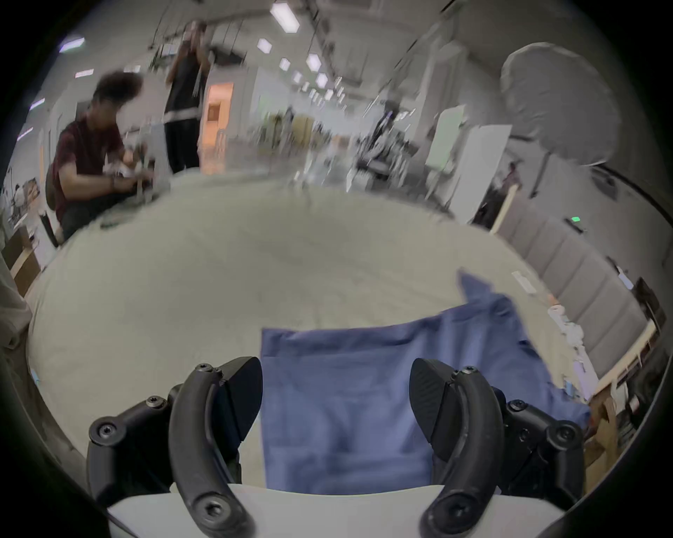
Question: Let me know the depth of pixel (446,284). Measure in m. Reply in plain English.
Answer: It's about 0.446 m away.

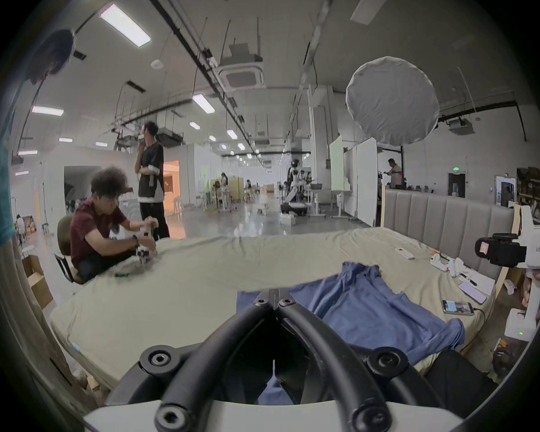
Question: Let me know the depth of pixel (261,244). Measure in m. Reply in plain English.
Answer: It's about 1.065 m away.

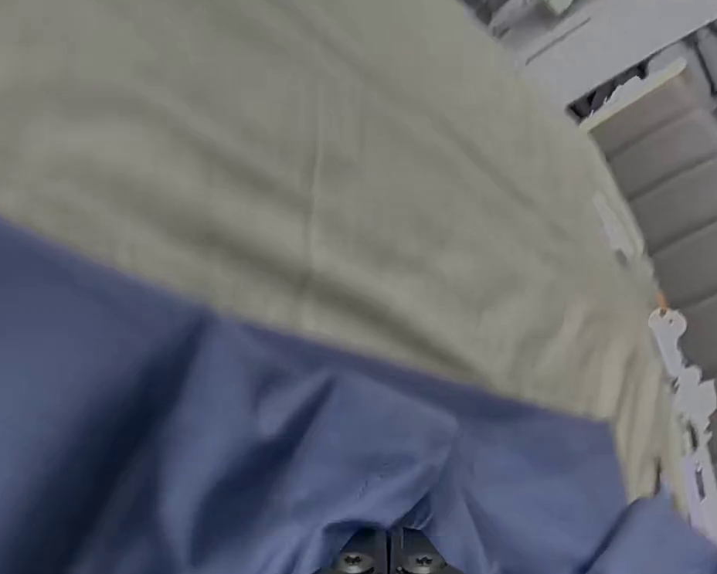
Question: Let me know the depth of pixel (680,38). Measure in m. Reply in plain English.
Answer: It's about 1.893 m away.

